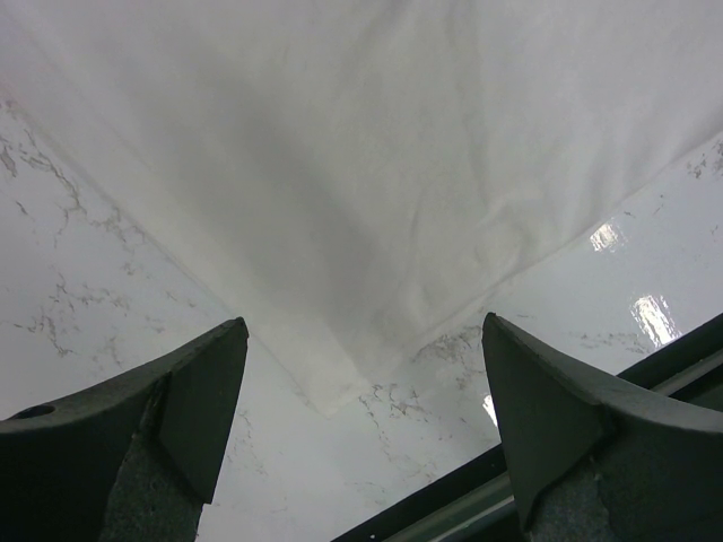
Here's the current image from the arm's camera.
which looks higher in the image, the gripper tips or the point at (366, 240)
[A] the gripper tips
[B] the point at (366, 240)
[B]
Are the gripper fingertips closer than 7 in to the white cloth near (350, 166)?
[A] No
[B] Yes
[B]
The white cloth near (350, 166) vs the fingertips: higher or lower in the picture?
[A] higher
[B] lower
[A]
